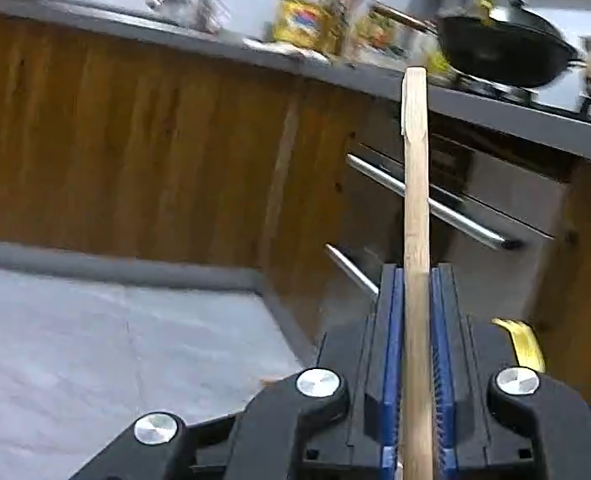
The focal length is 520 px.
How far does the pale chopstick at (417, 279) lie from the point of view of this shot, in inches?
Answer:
approximately 4.6 in
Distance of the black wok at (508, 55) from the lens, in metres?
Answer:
approximately 1.015 m
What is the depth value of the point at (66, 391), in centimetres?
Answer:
approximately 107.9 cm
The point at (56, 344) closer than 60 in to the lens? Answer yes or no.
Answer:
yes
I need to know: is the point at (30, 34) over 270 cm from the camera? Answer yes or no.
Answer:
no
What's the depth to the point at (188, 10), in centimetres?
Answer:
approximately 175.1 cm
